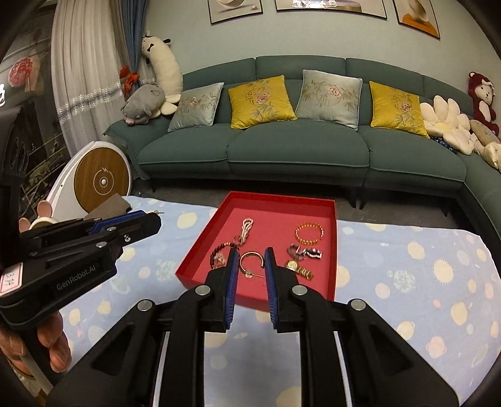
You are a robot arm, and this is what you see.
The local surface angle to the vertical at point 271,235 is 88°.
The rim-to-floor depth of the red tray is 4.2 cm.
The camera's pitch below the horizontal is 36°.
